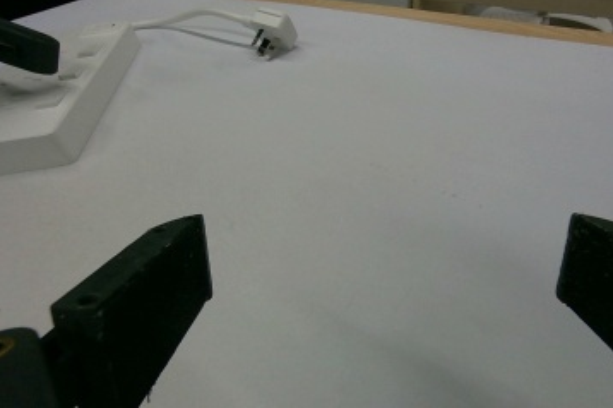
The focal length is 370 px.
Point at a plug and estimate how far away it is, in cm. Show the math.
Location: (273, 24)
Edges: (256, 36), (291, 22)
Apparent size = √((291 - 256)² + (36 - 22)²) = 38 px
True size ≈ 3.4 cm
Distance = focal length · true size / apparent size = 370 · 3.4 / 38 = 33.1 cm
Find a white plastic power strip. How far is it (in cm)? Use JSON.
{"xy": [45, 108], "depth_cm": 24.7}
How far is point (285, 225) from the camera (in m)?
0.187
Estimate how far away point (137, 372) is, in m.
0.067
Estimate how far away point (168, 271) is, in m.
0.077
